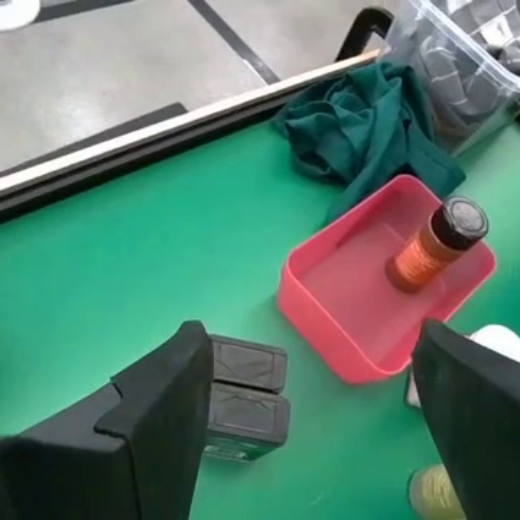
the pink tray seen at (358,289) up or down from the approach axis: down
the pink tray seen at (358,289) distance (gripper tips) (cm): 36.2
